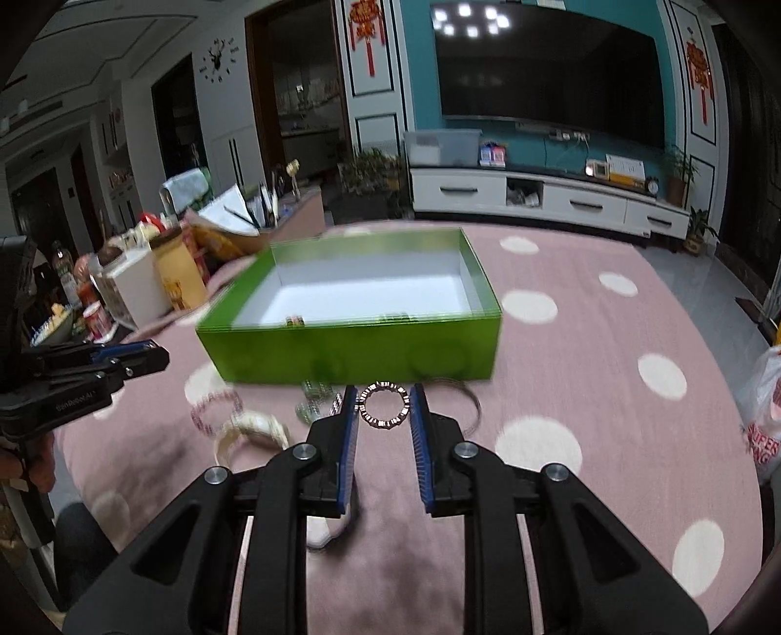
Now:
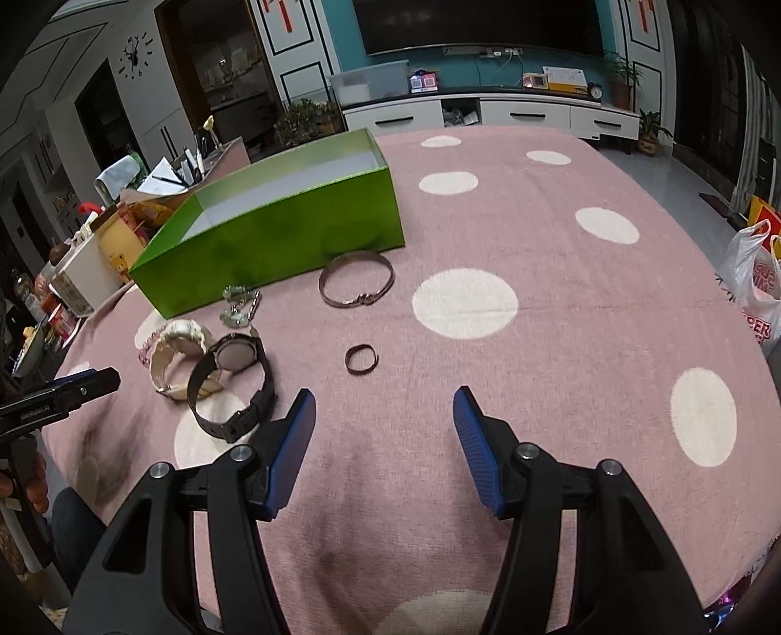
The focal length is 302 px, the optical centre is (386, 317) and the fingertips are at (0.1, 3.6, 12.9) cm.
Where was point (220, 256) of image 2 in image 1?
[299, 341]
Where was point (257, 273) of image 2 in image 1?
[338, 369]
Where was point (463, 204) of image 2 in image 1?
[543, 336]
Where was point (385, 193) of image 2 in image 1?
[490, 335]
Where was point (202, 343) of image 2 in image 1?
[284, 445]
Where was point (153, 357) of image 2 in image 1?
[220, 439]
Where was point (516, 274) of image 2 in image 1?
[583, 428]
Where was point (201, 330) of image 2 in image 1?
[283, 431]
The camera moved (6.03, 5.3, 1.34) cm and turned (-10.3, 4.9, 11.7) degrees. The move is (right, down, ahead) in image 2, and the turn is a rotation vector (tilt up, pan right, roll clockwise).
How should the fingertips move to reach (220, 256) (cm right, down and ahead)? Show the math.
In image 1: (299, 341)
Lens distortion: too large to triangulate
Depth ≈ 23.1 cm
Right of the camera ≈ -14.5 cm
Down from the camera ≈ -5.3 cm
Offset = (right, down, depth) − fingertips = (-14.5, -5.3, 23.1) − (0.1, 3.6, 12.9) = (-14.6, -8.9, 10.2) cm
Would closing now pinch that exact spot? no
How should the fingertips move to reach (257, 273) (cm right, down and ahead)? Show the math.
In image 1: (338, 369)
Lens distortion: too large to triangulate
Depth ≈ 25.2 cm
Right of the camera ≈ -11.6 cm
Down from the camera ≈ -3.9 cm
Offset = (right, down, depth) − fingertips = (-11.6, -3.9, 25.2) − (0.1, 3.6, 12.9) = (-11.7, -7.5, 12.3) cm
Would closing now pinch that exact spot? no
